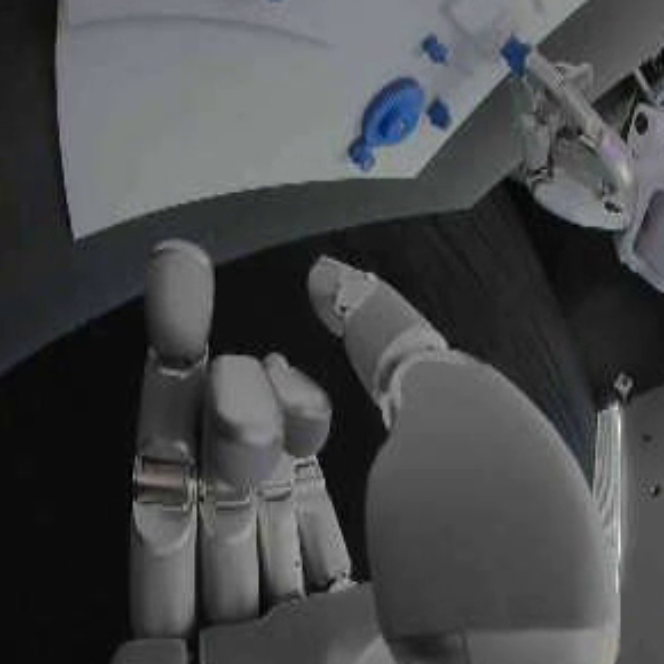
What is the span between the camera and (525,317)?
1.782 m

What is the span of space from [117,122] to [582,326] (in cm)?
303.5

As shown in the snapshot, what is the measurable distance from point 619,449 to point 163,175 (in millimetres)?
3067

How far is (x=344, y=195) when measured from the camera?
36.3cm

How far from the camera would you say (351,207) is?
40.4cm

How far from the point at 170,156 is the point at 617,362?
3.183 m

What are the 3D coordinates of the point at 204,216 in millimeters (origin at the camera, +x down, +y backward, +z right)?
(-79, -241, -104)

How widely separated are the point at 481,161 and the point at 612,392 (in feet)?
8.899

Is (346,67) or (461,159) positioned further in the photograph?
(461,159)

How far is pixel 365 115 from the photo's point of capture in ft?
0.794

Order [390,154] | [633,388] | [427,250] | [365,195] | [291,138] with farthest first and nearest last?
1. [633,388]
2. [427,250]
3. [365,195]
4. [390,154]
5. [291,138]

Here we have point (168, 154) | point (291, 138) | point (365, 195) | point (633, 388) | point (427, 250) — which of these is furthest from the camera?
point (633, 388)

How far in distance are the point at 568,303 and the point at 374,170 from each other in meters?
2.693

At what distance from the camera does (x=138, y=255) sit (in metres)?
0.219

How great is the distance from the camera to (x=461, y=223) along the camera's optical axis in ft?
5.345

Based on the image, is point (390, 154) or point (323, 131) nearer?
point (323, 131)

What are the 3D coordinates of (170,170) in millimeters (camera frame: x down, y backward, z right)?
(-84, -175, -101)

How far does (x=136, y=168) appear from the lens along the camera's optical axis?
0.155 meters

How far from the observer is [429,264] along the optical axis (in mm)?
1361

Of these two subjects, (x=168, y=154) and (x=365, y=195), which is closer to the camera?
(x=168, y=154)

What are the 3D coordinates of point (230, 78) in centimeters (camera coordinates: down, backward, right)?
(-11.4, -15.0, -5.7)

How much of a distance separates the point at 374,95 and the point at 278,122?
83mm

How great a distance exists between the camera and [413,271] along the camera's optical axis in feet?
4.234
